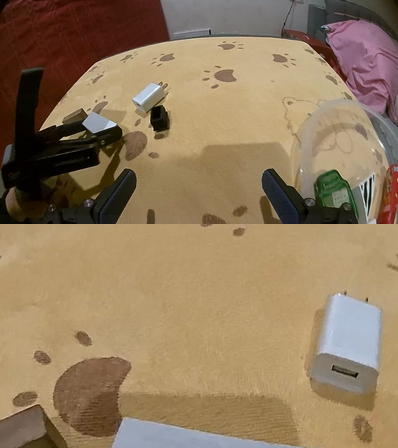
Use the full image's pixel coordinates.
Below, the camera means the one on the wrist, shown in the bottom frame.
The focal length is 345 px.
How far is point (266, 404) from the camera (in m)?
0.147
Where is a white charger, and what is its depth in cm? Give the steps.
Position in the image: (347, 343)
Opposite edges: (317, 336), (379, 352)
Apparent size = sqrt((379 - 317)^2 + (352 - 336)^2) = 64 px
Physical size: about 2.9 cm
Depth = focal length * physical size / apparent size = 345 * 2.9 / 64 = 15.6 cm
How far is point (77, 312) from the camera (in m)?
0.175
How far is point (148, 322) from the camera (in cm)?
17.3
